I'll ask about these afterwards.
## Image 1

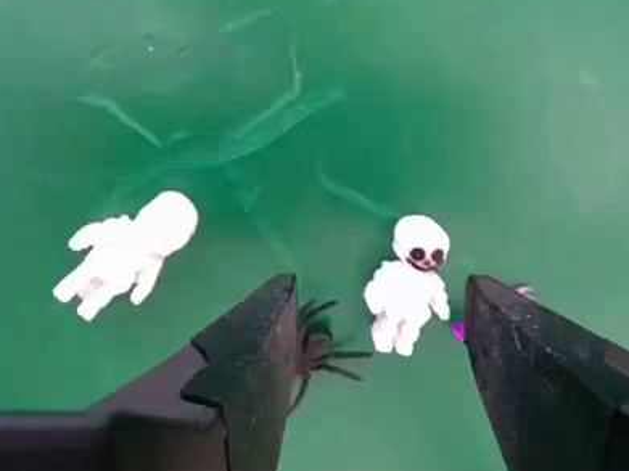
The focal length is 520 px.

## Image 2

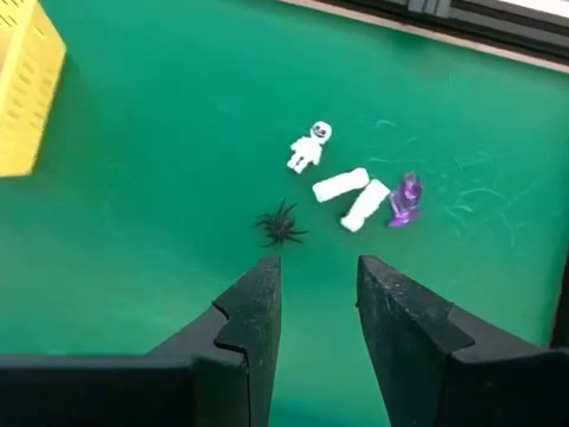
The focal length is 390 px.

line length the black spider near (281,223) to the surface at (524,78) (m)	0.19
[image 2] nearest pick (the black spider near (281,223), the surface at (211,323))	surface at (211,323)
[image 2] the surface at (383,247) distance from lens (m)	0.24
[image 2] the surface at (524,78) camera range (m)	0.25
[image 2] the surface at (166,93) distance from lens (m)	0.25
